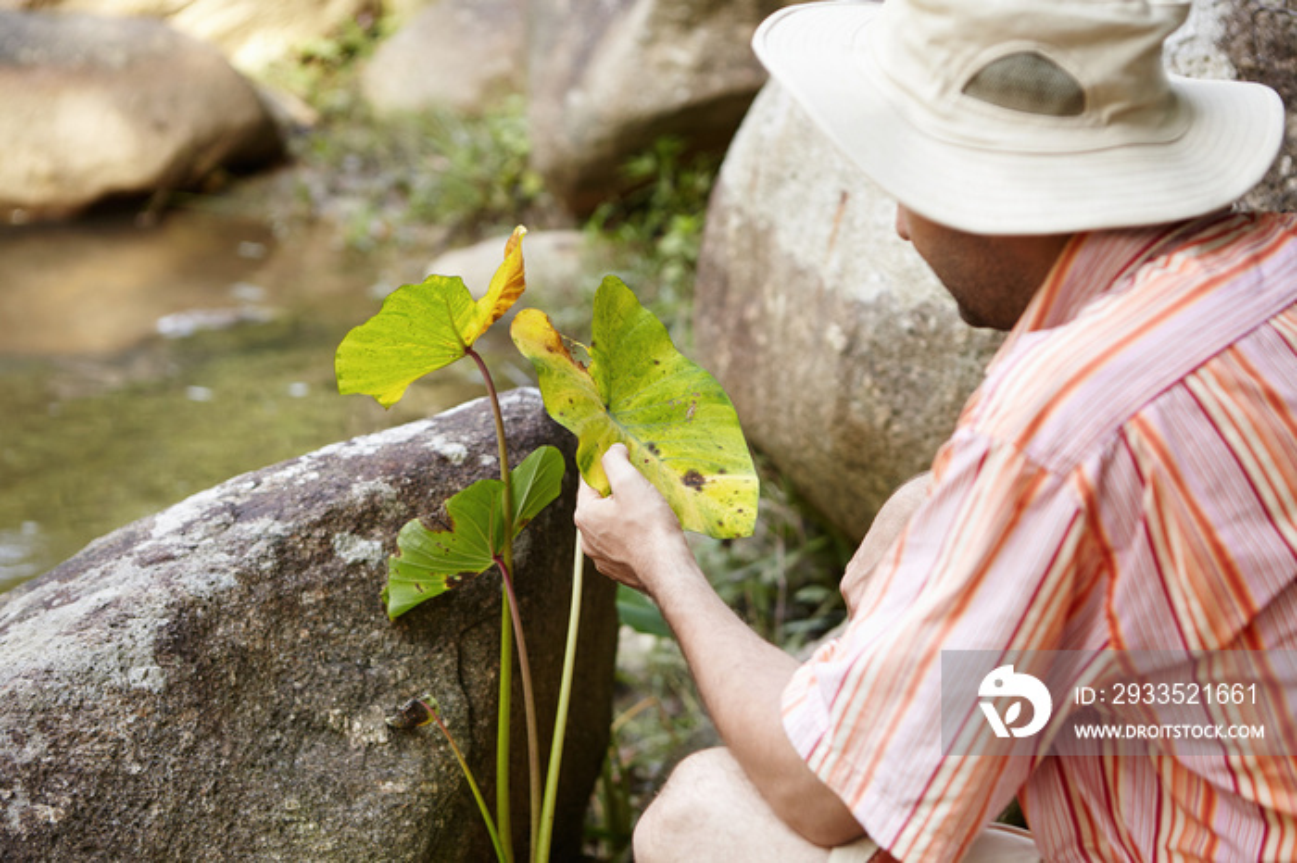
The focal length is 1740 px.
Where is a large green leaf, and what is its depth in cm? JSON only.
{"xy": [647, 412], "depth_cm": 176.7}
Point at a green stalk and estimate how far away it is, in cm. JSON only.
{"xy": [527, 706], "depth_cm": 175.3}
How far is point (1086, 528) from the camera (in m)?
1.339
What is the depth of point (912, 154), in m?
1.458
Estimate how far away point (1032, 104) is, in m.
1.425
